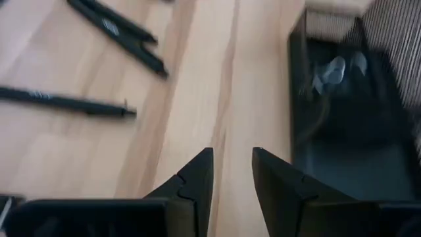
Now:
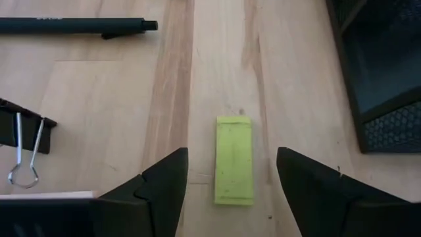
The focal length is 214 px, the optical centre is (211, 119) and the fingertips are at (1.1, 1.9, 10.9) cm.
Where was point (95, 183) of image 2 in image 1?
out of view
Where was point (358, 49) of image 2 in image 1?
[309, 151]
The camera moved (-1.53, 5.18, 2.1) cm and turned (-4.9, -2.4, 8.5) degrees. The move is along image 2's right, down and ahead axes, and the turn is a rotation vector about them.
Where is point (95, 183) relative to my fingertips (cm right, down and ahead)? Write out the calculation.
Match in image 1: out of view, so can't triangulate
Depth by eye: about 11.7 cm
Right of the camera = (x - centre x) * depth / focal length = (95 - 211) * 11.7 / 214 = -6.3 cm
Down from the camera = (y - centre y) * depth / focal length = (183 - 119) * 11.7 / 214 = 3.5 cm
Offset = (right, down, depth) - fingertips = (-6.3, 3.5, 11.7) - (1.1, 1.9, 10.9) = (-7.4, 1.6, 0.8) cm
Between the fingers? no
